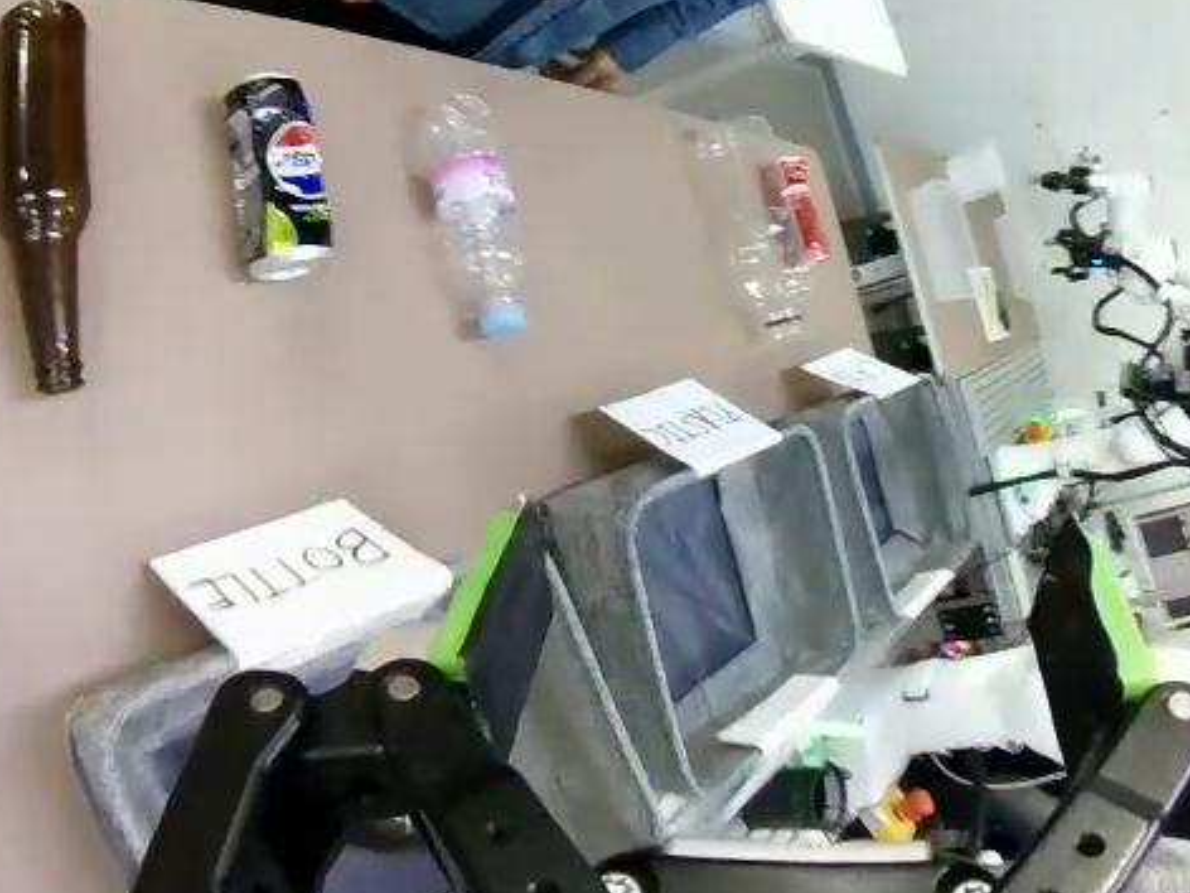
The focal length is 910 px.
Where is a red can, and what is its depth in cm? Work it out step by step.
Position in the image: (787, 177)
Endpoints: (781, 157), (807, 262)
Size in the image = √((807 - 781)² + (262 - 157)²) = 108 px
Real size ≈ 12.9 cm
Distance = focal length × real size / size in the image = 910 × 12.9 / 108 = 108.7 cm
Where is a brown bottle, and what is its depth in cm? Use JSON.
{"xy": [41, 165], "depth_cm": 33.8}
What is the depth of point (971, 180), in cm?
257.6
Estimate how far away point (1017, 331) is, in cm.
258.5
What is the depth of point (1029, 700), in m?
0.926
